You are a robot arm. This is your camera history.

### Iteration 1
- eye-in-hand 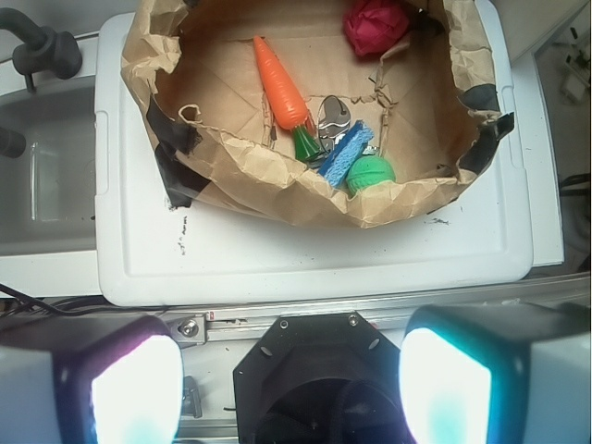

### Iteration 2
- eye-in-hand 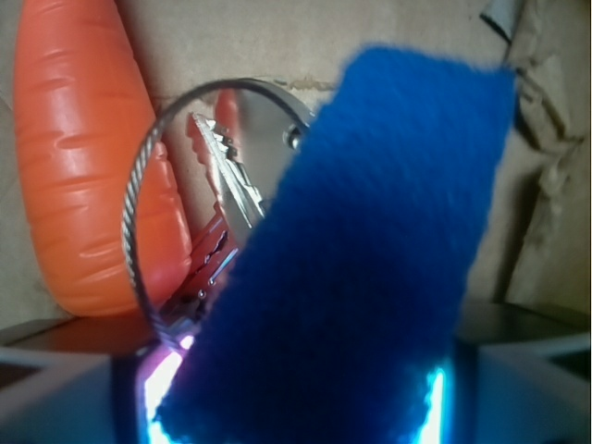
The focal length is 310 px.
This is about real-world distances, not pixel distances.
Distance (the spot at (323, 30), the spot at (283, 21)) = 8 millimetres
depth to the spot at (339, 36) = 61 millimetres
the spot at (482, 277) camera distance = 65 millimetres
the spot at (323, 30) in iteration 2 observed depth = 61 millimetres
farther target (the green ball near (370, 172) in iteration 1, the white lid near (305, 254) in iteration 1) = The white lid
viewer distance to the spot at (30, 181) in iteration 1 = 330 millimetres
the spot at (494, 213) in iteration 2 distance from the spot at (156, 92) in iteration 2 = 77 millimetres
